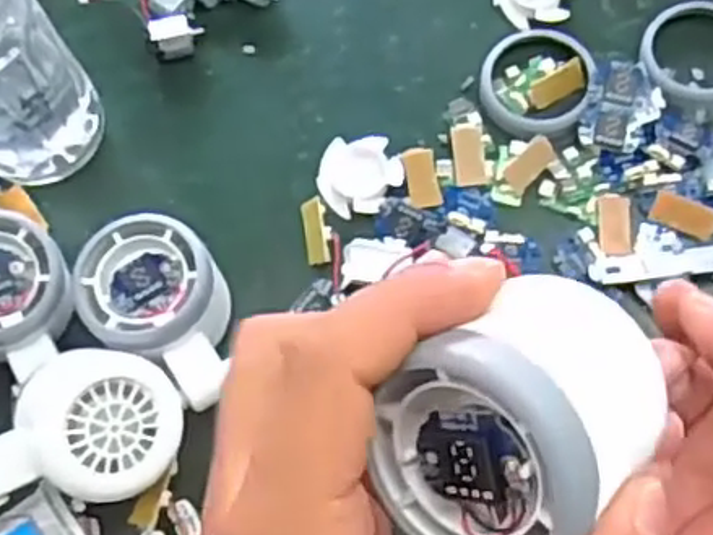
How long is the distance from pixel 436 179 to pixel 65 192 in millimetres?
185

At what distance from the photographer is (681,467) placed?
323 mm

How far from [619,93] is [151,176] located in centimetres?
23.5

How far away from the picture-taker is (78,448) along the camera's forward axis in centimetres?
38.3

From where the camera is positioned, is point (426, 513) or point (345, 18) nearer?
point (426, 513)

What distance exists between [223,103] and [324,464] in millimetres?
330

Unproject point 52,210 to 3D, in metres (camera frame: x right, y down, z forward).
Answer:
(-0.150, -0.028, 0.489)

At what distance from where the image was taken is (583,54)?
0.478 m

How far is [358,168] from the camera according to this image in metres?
0.468

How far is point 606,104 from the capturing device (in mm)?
466

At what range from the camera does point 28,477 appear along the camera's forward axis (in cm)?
38.8

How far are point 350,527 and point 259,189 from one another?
29.7 centimetres

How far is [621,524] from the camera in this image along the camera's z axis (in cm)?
20.9

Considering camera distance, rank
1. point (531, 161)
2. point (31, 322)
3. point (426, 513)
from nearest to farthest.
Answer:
point (426, 513), point (31, 322), point (531, 161)

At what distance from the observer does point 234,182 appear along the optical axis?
1.596 feet

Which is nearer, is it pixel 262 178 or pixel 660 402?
pixel 660 402

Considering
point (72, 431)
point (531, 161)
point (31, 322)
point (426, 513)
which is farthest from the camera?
point (531, 161)

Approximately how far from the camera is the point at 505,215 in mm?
463

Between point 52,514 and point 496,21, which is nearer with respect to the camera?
point 52,514

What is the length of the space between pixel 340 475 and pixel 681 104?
336 mm

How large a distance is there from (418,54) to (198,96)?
0.115 m

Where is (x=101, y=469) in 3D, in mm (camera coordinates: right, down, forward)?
(-99, 78, 385)

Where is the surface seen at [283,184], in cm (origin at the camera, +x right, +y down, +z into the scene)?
(-3.6, -4.1, 48.1)
